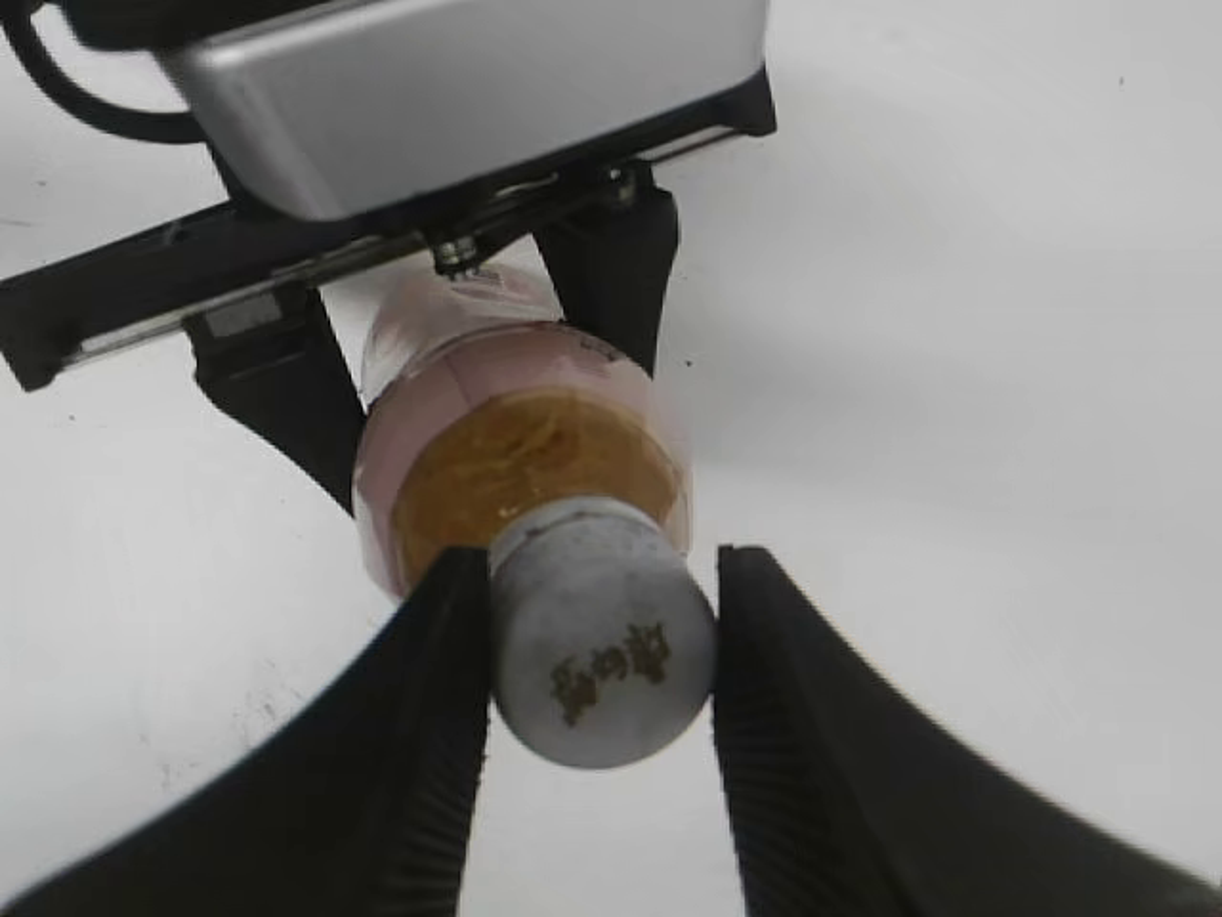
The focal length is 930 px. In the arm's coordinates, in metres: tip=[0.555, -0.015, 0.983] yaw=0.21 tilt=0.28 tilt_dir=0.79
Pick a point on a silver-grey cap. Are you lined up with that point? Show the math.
Silver-grey cap: pixel (602, 658)
Where the gripper would land: (607, 620)
Error right in the image: about -0.005 m
Error up in the image: about 0.004 m
Image right, in the arm's axes = (cos(yaw), sin(yaw)) = (cos(0.21), sin(0.21)) = (0.978, 0.208)
Image up, in the arm's axes = (-sin(yaw), cos(yaw)) = (-0.208, 0.978)
Move = error right * image right + error up * image up = -0.005 * (0.978, 0.208) + 0.004 * (-0.208, 0.978) = (-0.006, 0.003) m
Goal = tip + move = (0.555, -0.015) + (-0.006, 0.003) = (0.549, -0.012) m
Distance to move = sqrt((-0.006)^2 + 0.003^2) = 0.007 m
Lined up (within 0.02 m)? 0.007 < 0.02, so yes
